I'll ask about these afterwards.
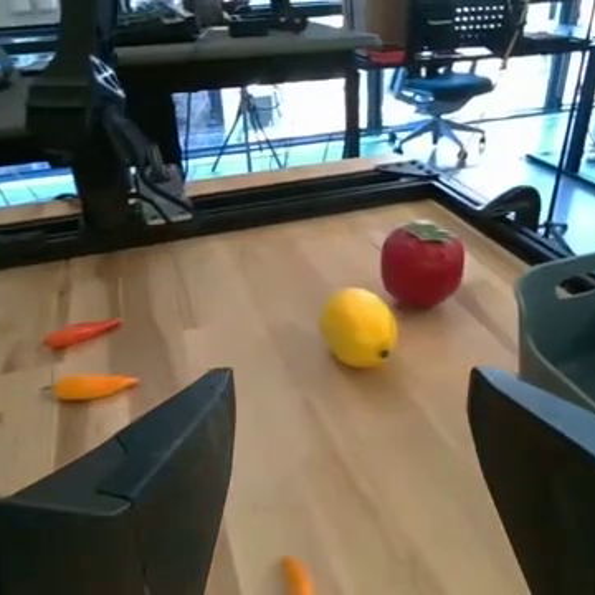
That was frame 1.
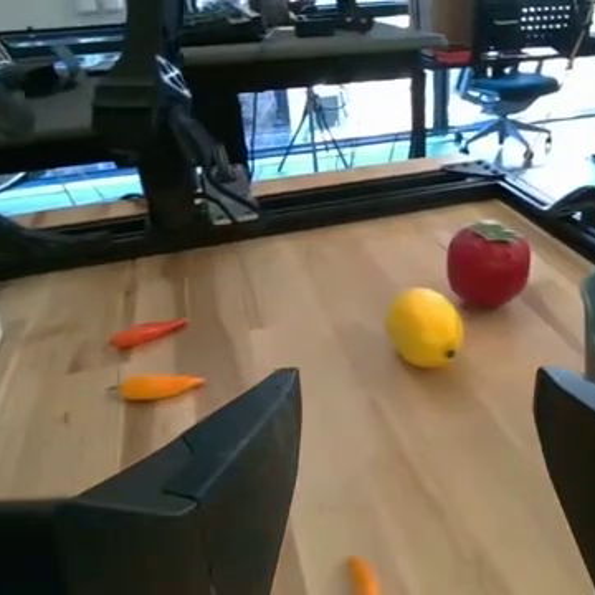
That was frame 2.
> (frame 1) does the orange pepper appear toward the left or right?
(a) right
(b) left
b
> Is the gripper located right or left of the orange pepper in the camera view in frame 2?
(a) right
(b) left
a
